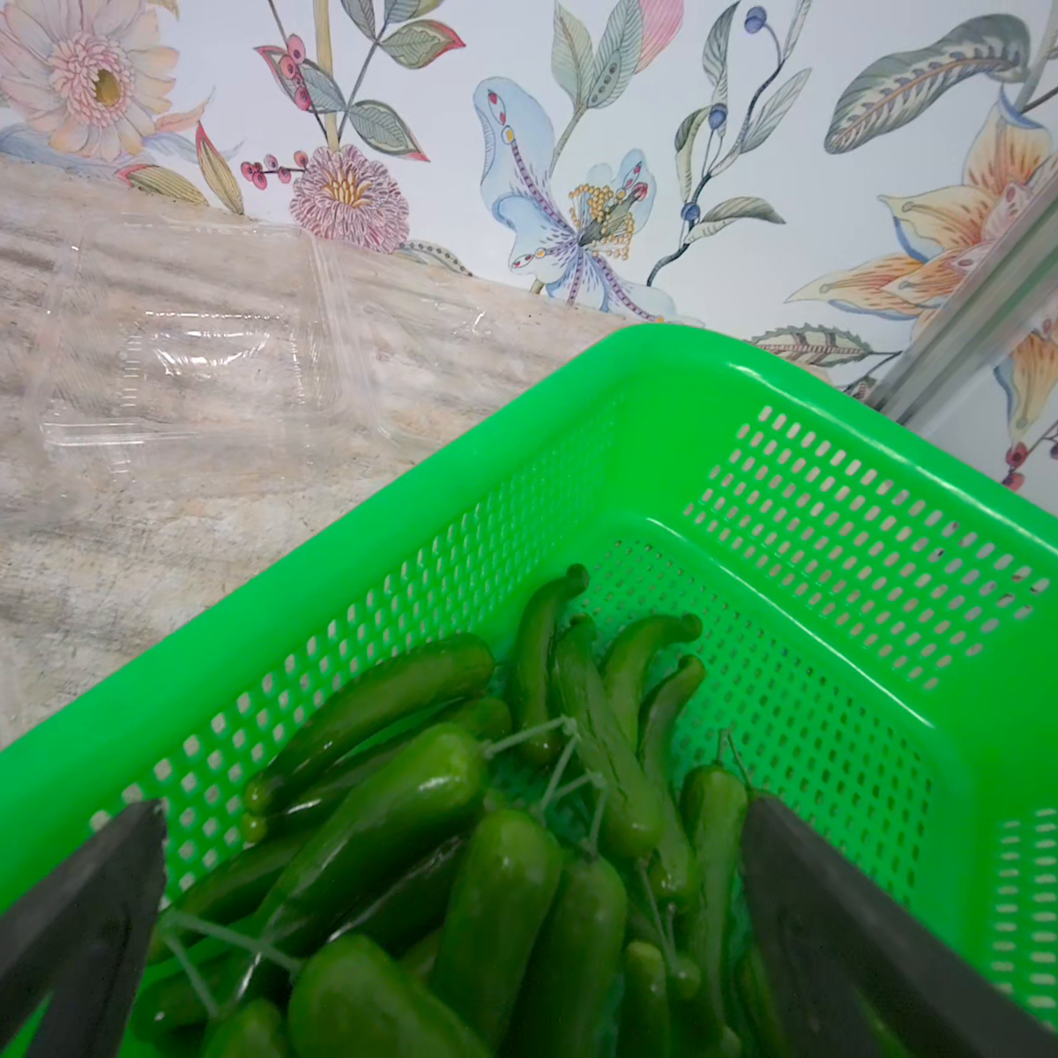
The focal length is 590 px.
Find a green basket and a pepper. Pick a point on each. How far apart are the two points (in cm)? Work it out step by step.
Green basket: at (992, 711), depth: about 26.8 cm
Pepper: at (510, 872), depth: about 13.2 cm
Gap in the image plane: about 23.3 cm
Depth gap = 26.8 - 13.2 = 13.6 cm
Total distance = sqrt(gap in the image plane^2 + depth gap^2) = sqrt(23.3^2 + 13.6^2) = 27.0 cm
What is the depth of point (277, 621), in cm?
15.5
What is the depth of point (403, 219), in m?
0.461
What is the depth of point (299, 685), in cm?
17.1
